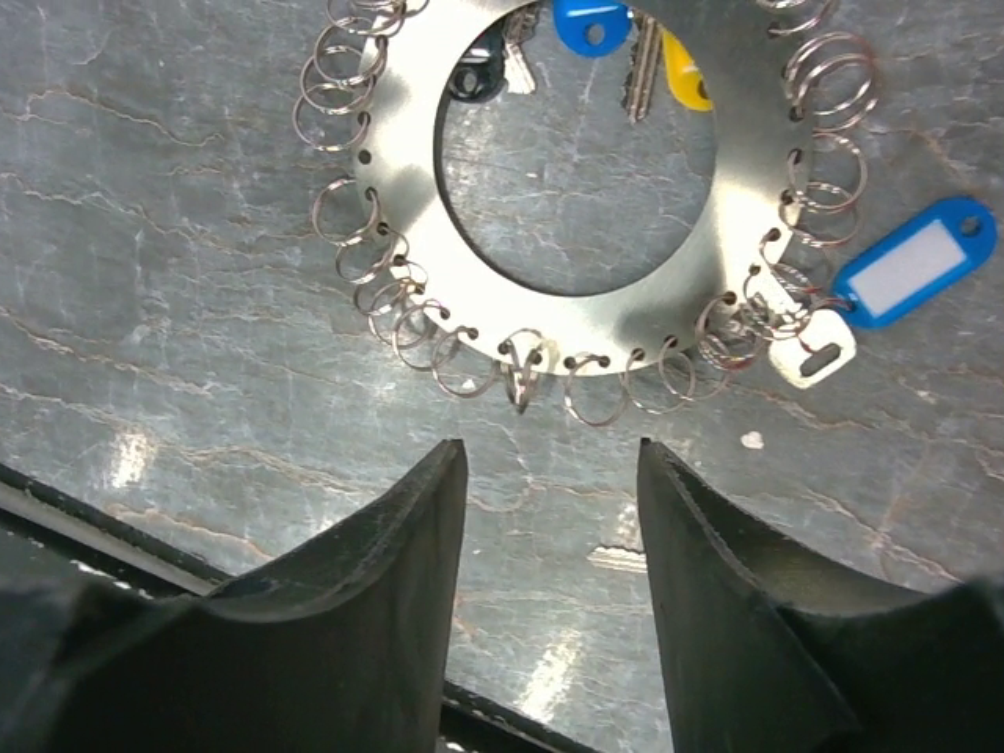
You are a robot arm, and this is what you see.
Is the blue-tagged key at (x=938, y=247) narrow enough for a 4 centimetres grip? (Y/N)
Y
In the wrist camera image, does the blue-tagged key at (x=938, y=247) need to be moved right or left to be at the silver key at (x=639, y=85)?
left
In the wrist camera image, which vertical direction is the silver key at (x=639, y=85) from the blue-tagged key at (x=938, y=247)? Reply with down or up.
up
